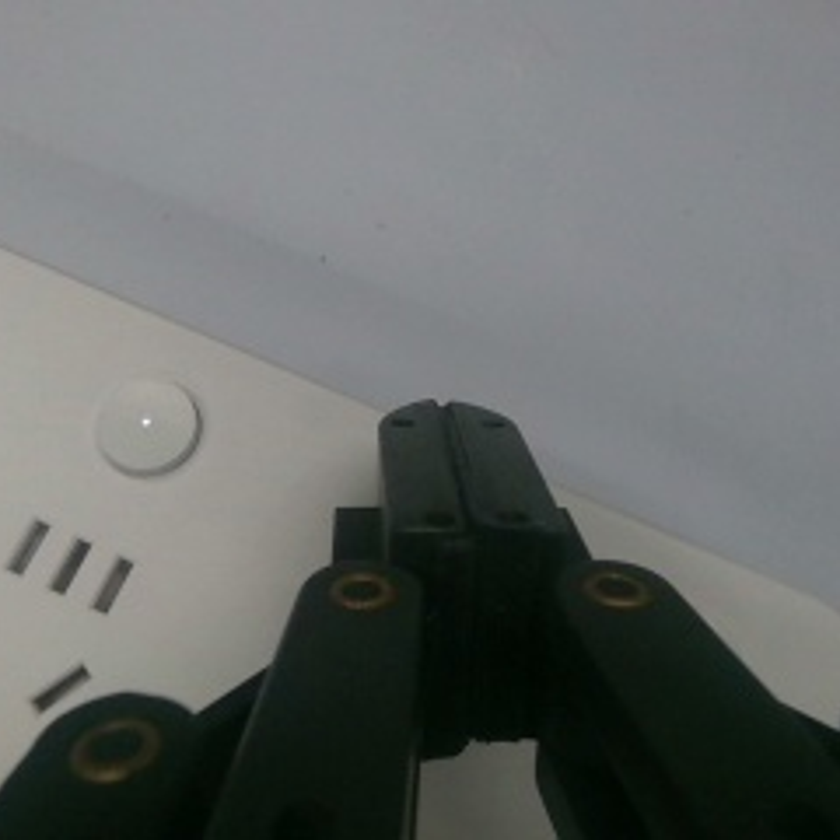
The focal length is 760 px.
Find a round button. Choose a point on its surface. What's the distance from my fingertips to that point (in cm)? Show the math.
Where the fingertips would meet: pixel (415, 478), depth ≈ 11.2 cm
Round button: pixel (148, 428), depth ≈ 10.8 cm
Forward = object depth − fingertip depth = 10.8 − 11.2 = -0.4 cm
Right of the fingertips ≈ -3.8 cm
Down from the fingertips ≈ -0.7 cm
Distance = √(forward² + right² + down²) = √((-0.4)² + (-3.8)² + (-0.7)²) = 3.9 cm
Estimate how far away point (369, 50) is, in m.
0.177
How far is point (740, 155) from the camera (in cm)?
17.9
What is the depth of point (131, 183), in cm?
15.8
